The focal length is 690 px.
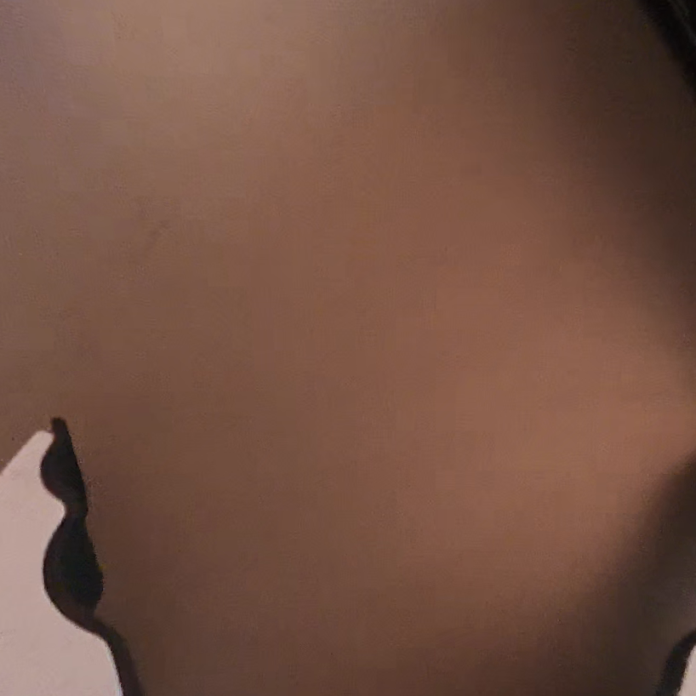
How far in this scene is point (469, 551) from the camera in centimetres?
13.5

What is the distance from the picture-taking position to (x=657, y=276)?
0.15 metres

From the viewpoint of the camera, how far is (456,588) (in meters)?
0.13

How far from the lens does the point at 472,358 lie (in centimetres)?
15.3

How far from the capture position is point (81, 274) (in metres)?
0.18

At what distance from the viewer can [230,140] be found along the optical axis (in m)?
0.19

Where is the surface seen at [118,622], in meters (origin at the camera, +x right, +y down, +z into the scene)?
(-0.047, 0.059, 0.139)

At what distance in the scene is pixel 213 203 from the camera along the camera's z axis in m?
0.18

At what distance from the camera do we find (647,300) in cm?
15.2

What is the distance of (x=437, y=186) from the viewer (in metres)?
0.17

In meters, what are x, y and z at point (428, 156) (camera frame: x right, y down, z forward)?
(0.021, -0.043, 0.177)

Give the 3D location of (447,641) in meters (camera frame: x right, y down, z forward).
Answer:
(0.021, 0.060, 0.128)
